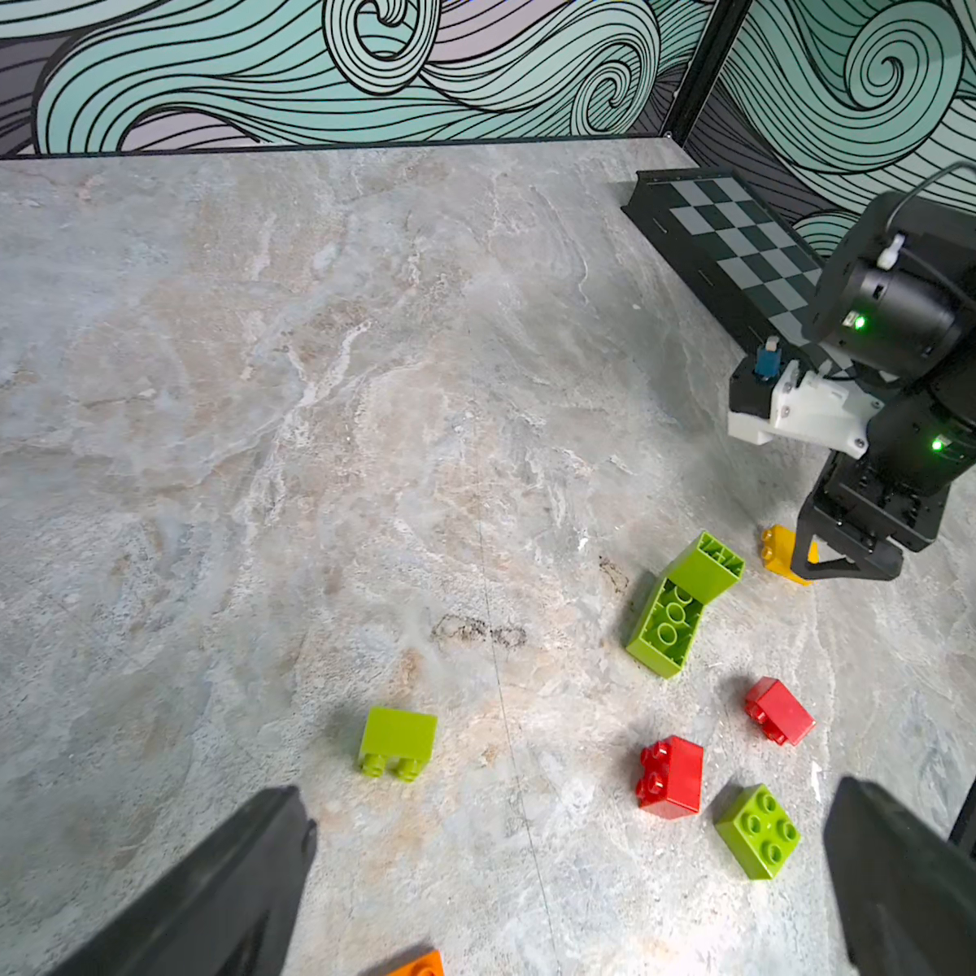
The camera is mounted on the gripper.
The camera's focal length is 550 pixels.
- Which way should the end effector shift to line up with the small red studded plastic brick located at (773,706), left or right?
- Right.
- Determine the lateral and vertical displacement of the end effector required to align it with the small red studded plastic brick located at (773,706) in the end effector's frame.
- Right: 12.6 cm, down: 16.8 cm.
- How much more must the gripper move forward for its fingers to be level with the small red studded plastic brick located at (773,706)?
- Approx. 18.1 cm.
